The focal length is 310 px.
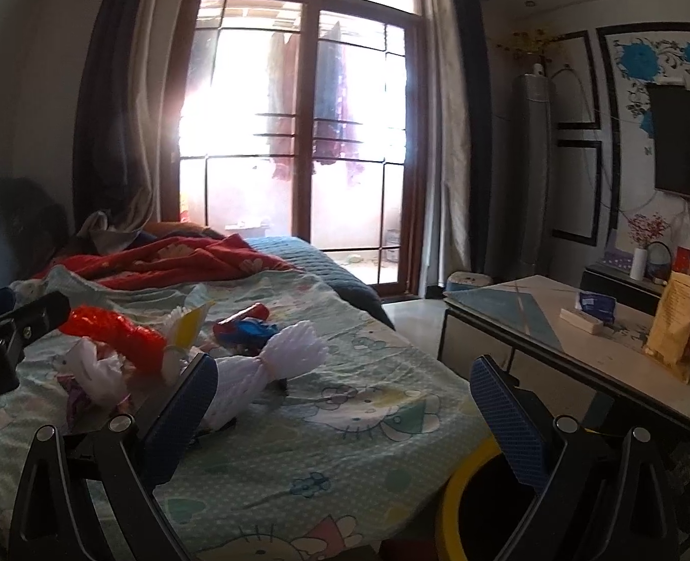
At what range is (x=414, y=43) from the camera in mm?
1772

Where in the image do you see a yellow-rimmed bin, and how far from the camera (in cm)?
(463, 486), 24.0 cm

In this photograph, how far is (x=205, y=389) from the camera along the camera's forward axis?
0.096m

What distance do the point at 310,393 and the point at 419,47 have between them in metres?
2.420

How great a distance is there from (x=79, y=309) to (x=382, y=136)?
2.069 m

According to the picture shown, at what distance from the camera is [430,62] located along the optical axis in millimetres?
1755

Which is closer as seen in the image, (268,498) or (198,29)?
(268,498)

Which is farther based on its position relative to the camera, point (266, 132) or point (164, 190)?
point (266, 132)

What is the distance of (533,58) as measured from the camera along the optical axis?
67.37 inches

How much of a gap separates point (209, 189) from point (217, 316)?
1.416 meters

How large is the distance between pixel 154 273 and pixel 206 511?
21.24 inches

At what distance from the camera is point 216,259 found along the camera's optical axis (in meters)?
0.637

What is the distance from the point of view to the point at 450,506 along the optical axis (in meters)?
0.216

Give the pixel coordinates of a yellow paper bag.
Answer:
(681,329)

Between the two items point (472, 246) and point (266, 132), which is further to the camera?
point (472, 246)

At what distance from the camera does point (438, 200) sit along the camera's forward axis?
1.990m

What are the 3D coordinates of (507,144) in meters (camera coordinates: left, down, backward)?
(-1.240, -1.027, -1.965)

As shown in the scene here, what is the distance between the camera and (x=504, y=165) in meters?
2.006

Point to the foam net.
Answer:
[270,370]

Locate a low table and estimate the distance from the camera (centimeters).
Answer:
[574, 345], 65.1 centimeters

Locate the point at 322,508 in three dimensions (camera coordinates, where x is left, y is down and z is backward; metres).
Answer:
(0.016, 0.163, -0.178)
